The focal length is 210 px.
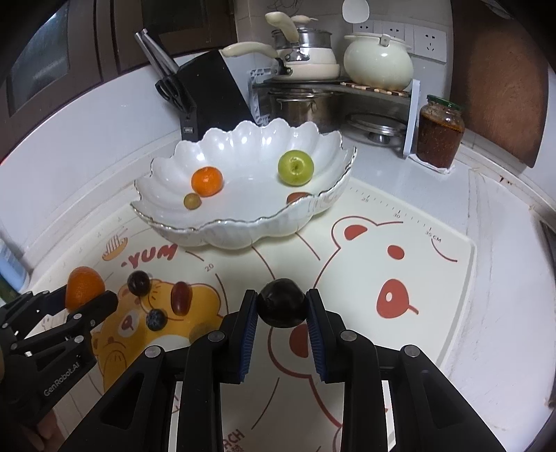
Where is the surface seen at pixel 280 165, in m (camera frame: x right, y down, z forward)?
(-0.001, -0.097, 0.272)

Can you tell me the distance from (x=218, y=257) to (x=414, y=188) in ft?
1.017

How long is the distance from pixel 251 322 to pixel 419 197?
30.9 cm

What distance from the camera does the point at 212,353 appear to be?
0.067 metres

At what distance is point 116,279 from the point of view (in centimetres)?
21.0

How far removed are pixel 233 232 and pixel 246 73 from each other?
0.483 metres

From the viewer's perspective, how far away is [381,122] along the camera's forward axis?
0.408 metres

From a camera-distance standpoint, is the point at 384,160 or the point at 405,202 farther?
the point at 384,160

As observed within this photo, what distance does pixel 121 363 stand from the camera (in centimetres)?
13.7

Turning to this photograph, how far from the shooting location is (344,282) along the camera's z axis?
19.1 cm

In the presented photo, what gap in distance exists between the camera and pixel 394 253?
0.208 meters

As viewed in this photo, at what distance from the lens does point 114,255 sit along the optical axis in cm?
23.9

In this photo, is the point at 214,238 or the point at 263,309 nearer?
the point at 263,309

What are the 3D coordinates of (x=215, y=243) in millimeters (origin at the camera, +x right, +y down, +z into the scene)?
(-57, 4, 180)

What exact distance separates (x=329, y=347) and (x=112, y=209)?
1.472ft

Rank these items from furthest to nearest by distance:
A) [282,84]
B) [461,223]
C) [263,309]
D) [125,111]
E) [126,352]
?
[282,84] > [125,111] > [461,223] > [126,352] > [263,309]

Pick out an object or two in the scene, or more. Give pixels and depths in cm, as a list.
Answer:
- red grape [181, 296]: 17.5 cm
- dark fruit [138, 282]: 18.3 cm
- cream teapot [377, 66]: 29.1 cm
- blueberry [155, 319]: 16.0 cm
- dark round plum [281, 303]: 10.8 cm
- black knife block [212, 94]: 33.6 cm

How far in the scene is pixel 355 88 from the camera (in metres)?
0.330
